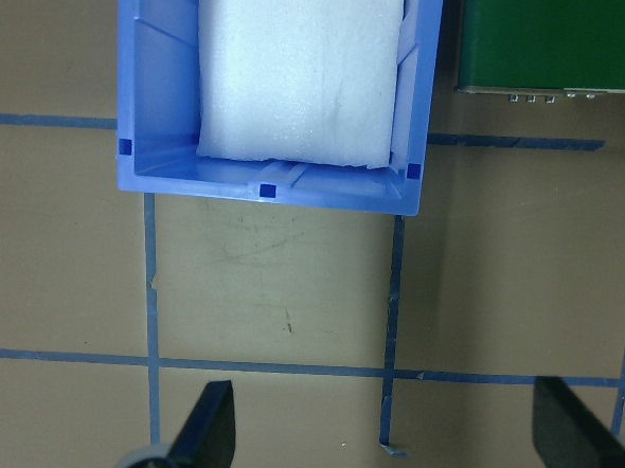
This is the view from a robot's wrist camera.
- What's the along-axis gap between the gripper tips and the white foam (mm)?
- 265 millimeters
- What planar nudge makes the fingers point straight at the white foam (mm)?
- Left by 49 millimeters and up by 179 millimeters
